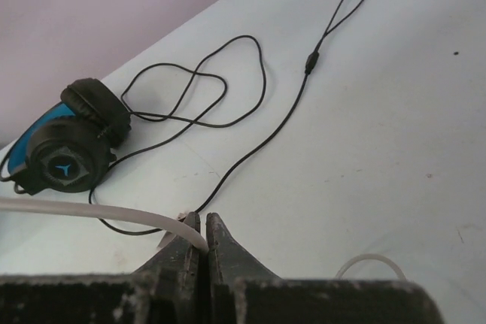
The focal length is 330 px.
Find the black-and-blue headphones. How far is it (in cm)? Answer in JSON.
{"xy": [59, 155], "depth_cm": 38.4}
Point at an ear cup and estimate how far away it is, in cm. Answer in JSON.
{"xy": [88, 98], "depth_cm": 41.2}
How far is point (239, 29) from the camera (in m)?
0.54
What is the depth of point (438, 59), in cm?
35.2
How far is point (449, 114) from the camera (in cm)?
30.9
